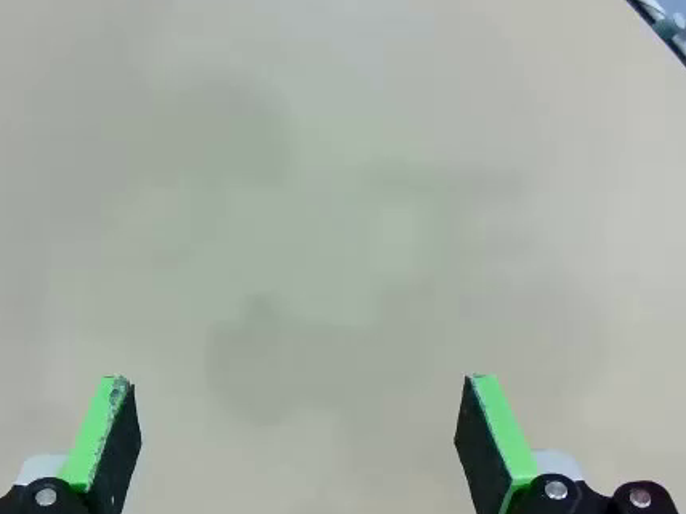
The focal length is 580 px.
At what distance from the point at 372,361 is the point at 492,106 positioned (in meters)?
0.147

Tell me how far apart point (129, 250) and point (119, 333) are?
37mm

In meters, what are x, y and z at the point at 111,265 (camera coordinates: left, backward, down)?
(0.101, -0.239, 0.004)

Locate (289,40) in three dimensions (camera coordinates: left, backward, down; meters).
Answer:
(0.025, -0.268, -0.105)

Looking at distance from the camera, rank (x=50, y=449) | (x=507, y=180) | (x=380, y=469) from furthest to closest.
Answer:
1. (x=507, y=180)
2. (x=380, y=469)
3. (x=50, y=449)

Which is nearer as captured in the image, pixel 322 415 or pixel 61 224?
pixel 61 224

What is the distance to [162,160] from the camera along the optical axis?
0.814 ft

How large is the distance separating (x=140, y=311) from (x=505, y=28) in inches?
9.66

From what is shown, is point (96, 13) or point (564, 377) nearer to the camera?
point (96, 13)

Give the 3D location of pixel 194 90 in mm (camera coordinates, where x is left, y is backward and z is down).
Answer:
(68, -254, -77)

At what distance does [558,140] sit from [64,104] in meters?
0.258

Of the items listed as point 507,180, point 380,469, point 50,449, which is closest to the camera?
point 50,449

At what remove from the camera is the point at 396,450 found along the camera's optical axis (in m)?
0.268

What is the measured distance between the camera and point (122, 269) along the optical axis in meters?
0.241

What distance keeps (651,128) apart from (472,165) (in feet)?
0.466

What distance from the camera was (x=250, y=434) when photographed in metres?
0.250

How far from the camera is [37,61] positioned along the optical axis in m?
0.235

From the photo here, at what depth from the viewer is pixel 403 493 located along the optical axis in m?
0.267

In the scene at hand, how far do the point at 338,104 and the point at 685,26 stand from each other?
177.4cm

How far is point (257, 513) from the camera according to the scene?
9.78 inches

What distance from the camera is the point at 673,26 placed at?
1.513 m

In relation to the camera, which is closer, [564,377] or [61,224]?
[61,224]

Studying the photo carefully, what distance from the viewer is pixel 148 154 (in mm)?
247
